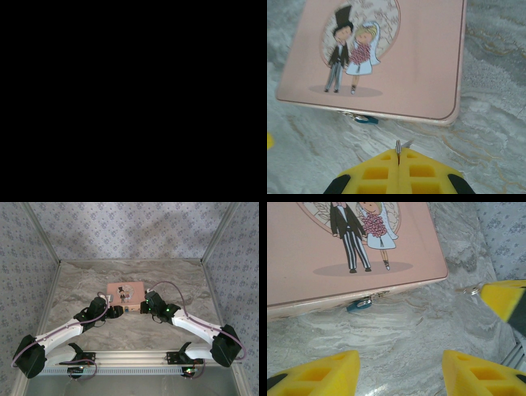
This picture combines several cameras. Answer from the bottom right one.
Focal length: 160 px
- From the tips of the fingers, how far is it to the tiny bluish-grey metal padlock near (359, 305) in inches?
- ~3.9 inches
